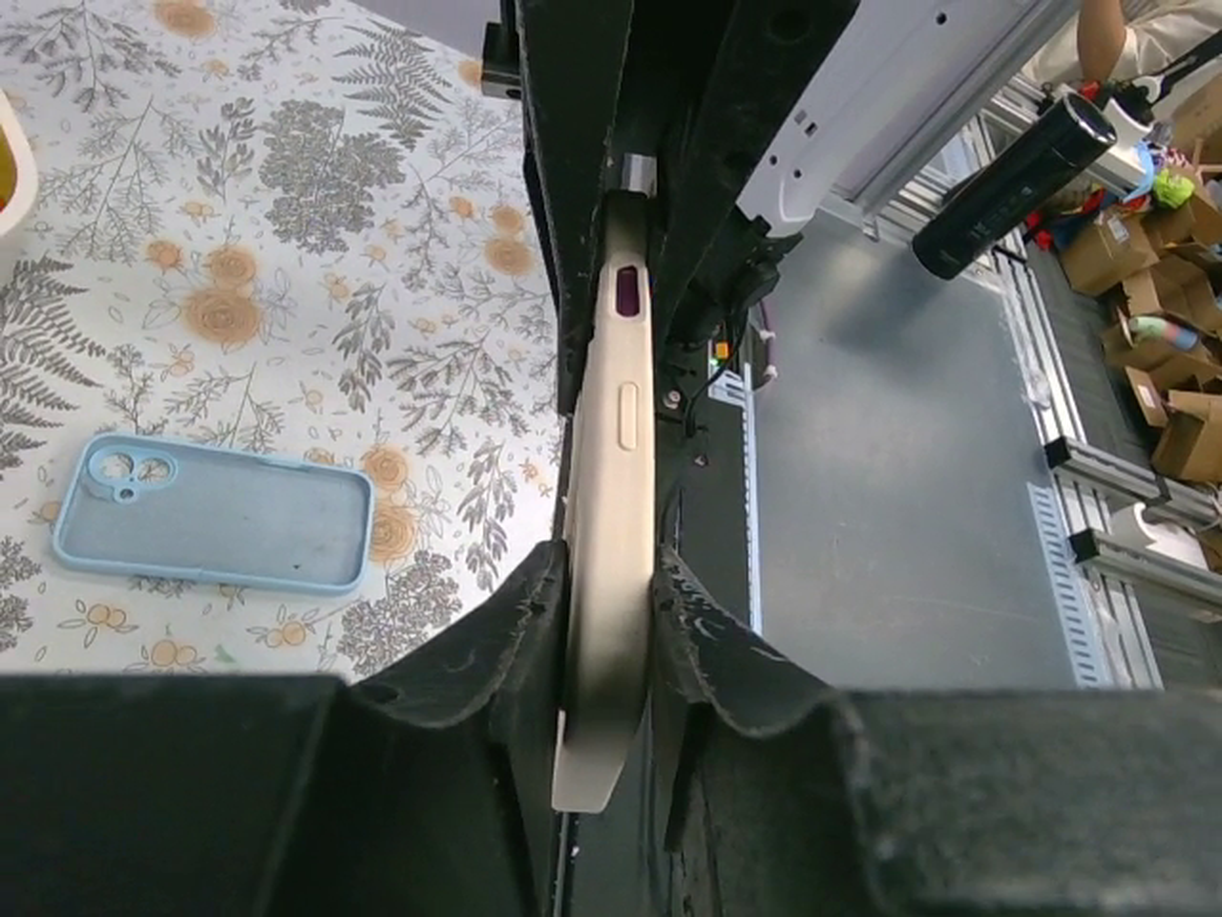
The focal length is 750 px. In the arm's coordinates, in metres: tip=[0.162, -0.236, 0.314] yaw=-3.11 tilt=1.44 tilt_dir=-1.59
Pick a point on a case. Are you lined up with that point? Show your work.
Case: pixel (619, 442)
Going straight down, the gripper lands at: (604, 561)
Error right in the picture ≈ -0.005 m, after correcting for the viewing angle (in raw pixels, the point is right of the landing spot)
Error up in the picture ≈ 0.016 m
Picture right, in the arm's axes = (cos(yaw), sin(yaw)) = (cos(-3.11), sin(-3.11)) = (-1.000, -0.032)
Picture up, in the arm's axes = (-sin(yaw), cos(yaw)) = (0.032, -1.000)
Move = error right × picture right + error up × picture up = -0.005 × (-1.000, -0.032) + 0.016 × (0.032, -1.000) = (0.006, -0.016) m
New position = tip + move = (0.162, -0.236) + (0.006, -0.016) = (0.168, -0.252) m
Length of the move = √(0.006² + (-0.016)²) = 0.017 m
Lined up (within 0.02 m)? 0.017 < 0.02, so yes
